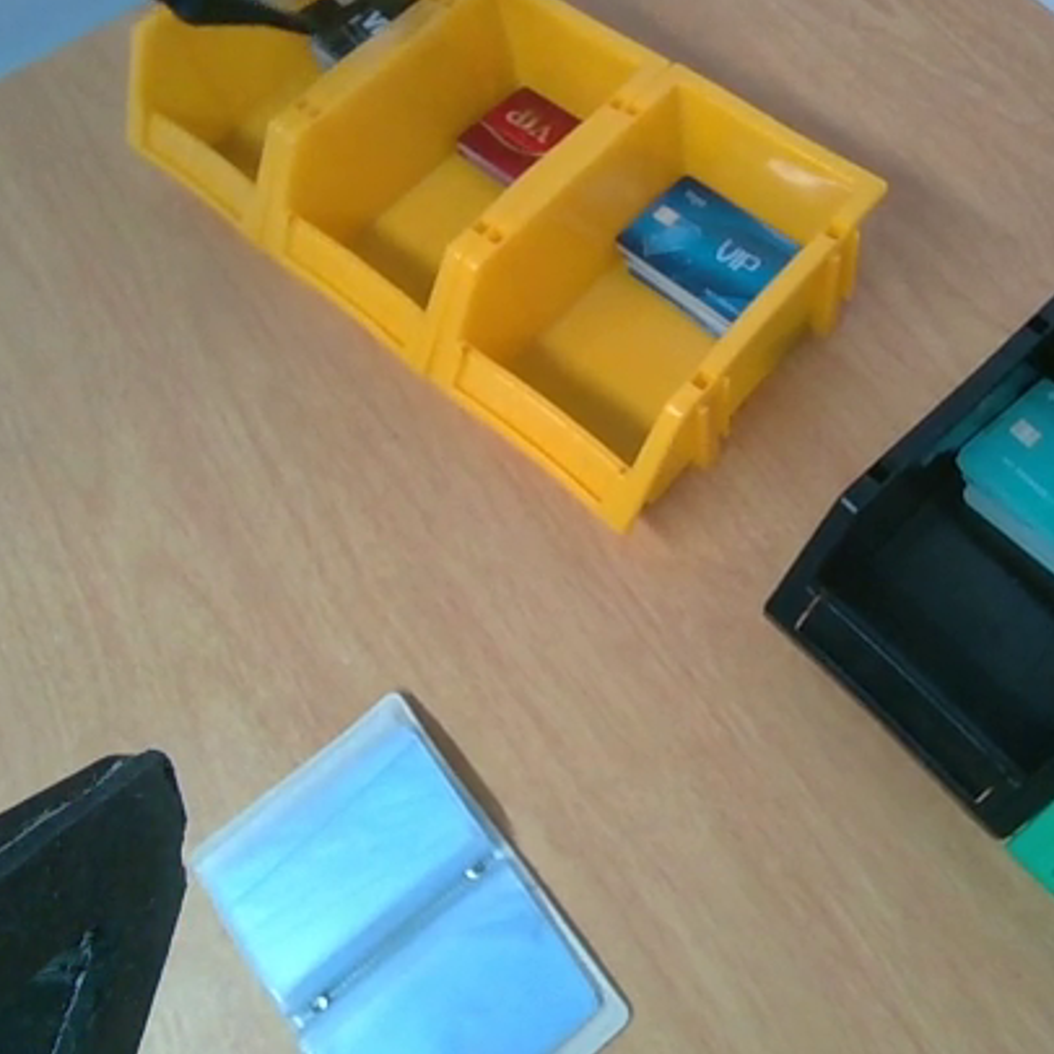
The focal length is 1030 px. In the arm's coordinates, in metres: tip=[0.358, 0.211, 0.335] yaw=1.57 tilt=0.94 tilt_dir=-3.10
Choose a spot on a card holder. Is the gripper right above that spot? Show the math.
Card holder: at (416, 956)
Spot straight below the gripper: (699, 943)
Gap right in the picture ≈ -0.107 m
Gap up in the picture ≈ -0.005 m
Picture right, in the arm's axes = (cos(yaw), sin(yaw)) = (cos(1.57), sin(1.57)) = (0.001, 1.000)
Picture up, in the arm's axes = (-sin(yaw), cos(yaw)) = (-1.000, 0.001)
Move = gap right · picture right + gap up · picture up = -0.107 · (0.001, 1.000) + (-0.005) · (-1.000, 0.001) = (0.005, -0.107) m
Goal = tip + move = (0.358, 0.211) + (0.005, -0.107) = (0.363, 0.104) m
Distance to move = √(0.005² + (-0.107)²) = 0.107 m
Lined up (within 0.02 m)? 0.107 ≥ 0.02, so no
